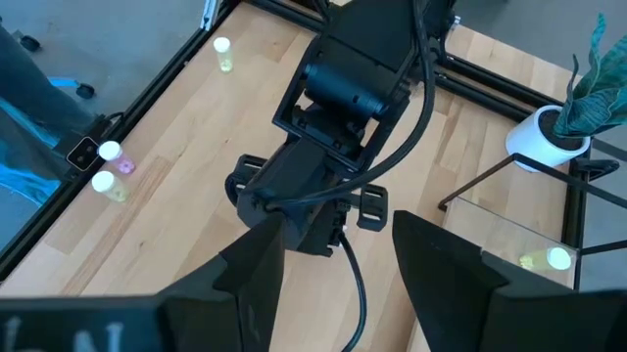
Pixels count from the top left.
At what distance from the camera does pixel (x=321, y=129) appear?
[A] 23.4cm [B] 38.2cm [C] 62.3cm [D] 101.6cm
Answer: [A]
depth of pixel (x=446, y=267)
[A] 7.2cm [B] 3.4cm [C] 15.1cm [D] 1.6cm
Answer: [A]
Give me the range from the camera to pixel (x=364, y=28).
[A] 34.5cm [B] 21.5cm
Answer: [B]
Seen from the camera, which is farther off, pixel (x=277, y=245) or pixel (x=119, y=47)?
[A] pixel (x=119, y=47) [B] pixel (x=277, y=245)
Answer: [A]
Need depth of pixel (x=216, y=195) from the camera.
[A] 48.7cm [B] 26.3cm [C] 89.9cm
Answer: [A]
Depth of pixel (x=148, y=258) from the viewer?
[A] 181.5cm [B] 21.6cm [C] 89.2cm [D] 43.9cm
Answer: [D]
